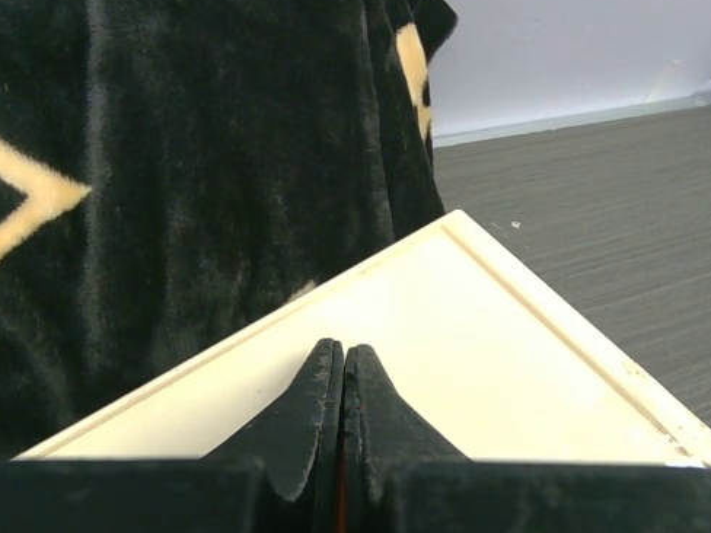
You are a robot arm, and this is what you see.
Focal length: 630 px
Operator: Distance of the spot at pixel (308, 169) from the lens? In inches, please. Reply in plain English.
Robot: Maybe 11.0 in.
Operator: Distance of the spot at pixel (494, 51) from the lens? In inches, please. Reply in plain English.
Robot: Maybe 22.0 in.
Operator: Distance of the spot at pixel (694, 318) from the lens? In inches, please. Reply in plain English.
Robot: Maybe 19.1 in.
